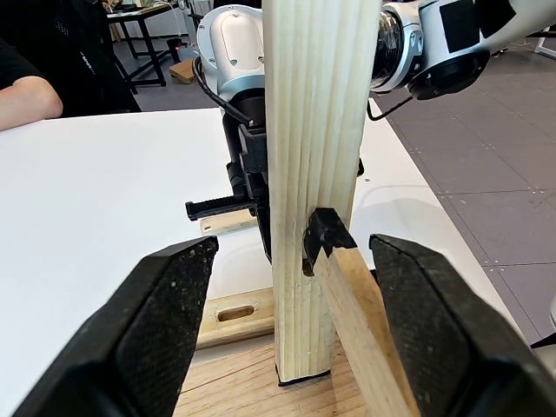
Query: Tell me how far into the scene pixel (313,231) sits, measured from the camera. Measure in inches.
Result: 4.3 inches
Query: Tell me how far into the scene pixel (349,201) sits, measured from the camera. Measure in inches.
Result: 4.5 inches
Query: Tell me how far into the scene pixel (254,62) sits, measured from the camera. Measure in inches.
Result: 8.2 inches
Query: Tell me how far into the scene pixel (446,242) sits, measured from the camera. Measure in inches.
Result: 11.9 inches
